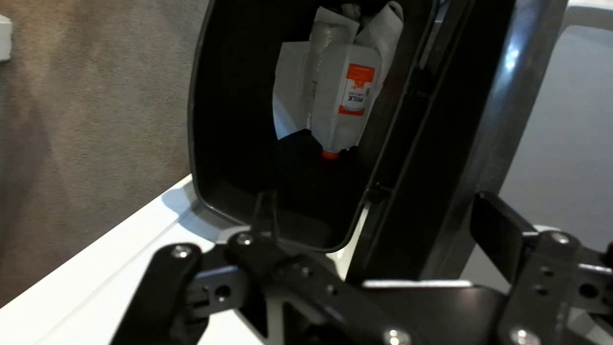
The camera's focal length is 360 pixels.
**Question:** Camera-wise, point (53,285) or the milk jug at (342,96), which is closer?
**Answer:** point (53,285)

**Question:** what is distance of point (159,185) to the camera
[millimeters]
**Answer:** 1211

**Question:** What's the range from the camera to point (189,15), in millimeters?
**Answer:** 1003

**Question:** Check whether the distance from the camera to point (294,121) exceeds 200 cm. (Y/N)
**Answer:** N.

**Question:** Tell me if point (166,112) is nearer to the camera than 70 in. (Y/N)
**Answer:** Y.

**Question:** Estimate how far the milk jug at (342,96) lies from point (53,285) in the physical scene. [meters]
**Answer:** 0.558

